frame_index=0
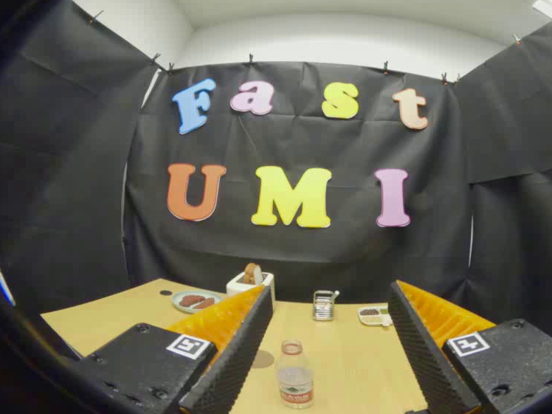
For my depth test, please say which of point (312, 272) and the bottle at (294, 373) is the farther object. point (312, 272)
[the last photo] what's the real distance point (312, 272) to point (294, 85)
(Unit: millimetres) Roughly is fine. 1100
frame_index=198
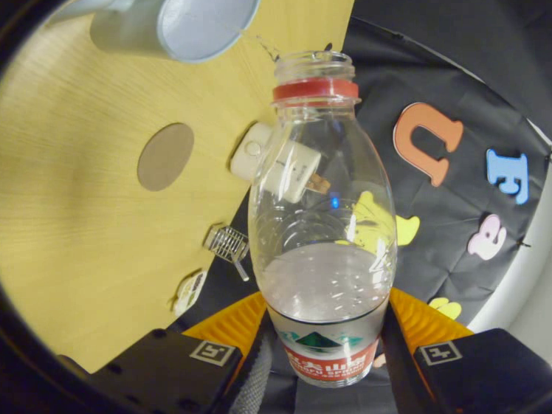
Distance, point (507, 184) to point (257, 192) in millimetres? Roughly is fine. 1377
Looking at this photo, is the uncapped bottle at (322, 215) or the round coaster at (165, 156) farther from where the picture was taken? round coaster
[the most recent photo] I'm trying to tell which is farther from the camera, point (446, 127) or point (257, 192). point (446, 127)
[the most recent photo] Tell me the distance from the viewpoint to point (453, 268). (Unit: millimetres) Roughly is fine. 845
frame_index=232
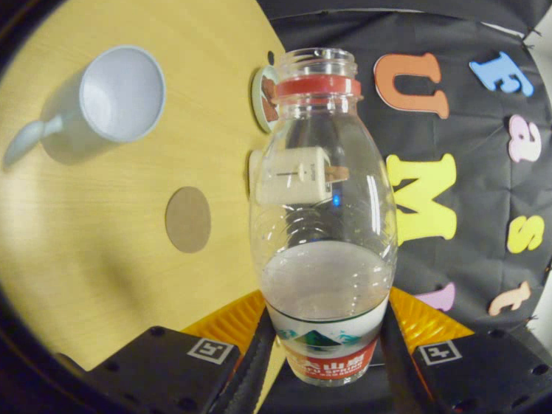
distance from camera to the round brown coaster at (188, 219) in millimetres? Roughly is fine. 333
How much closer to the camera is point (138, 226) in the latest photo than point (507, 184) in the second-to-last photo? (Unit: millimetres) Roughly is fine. 560
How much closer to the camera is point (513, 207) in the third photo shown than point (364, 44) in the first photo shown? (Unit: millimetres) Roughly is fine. 575
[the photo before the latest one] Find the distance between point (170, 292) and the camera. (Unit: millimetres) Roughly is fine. 482
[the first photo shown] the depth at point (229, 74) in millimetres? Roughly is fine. 1297
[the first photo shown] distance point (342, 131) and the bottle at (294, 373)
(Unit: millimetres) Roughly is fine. 1110
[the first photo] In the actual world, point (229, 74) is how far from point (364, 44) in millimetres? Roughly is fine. 950
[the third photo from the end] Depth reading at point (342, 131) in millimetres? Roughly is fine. 1084
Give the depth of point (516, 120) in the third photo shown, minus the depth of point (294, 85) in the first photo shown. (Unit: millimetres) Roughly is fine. -571
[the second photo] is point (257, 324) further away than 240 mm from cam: no
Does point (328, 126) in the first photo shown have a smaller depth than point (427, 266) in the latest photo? no
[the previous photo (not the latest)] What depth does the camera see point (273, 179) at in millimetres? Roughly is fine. 88
